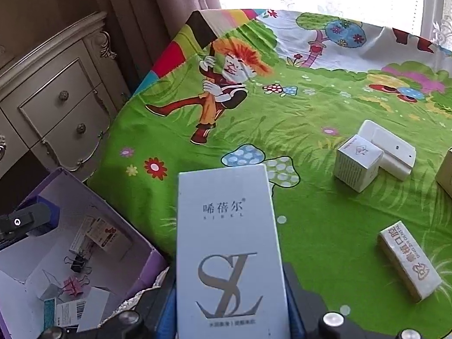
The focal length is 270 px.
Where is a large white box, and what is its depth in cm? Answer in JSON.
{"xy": [232, 293], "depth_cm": 9.2}
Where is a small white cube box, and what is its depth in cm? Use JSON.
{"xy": [357, 162], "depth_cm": 25.0}
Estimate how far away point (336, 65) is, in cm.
47.4
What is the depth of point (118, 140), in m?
0.352
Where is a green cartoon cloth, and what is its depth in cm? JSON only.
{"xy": [275, 93], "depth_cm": 42.7}
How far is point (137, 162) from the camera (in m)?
0.331
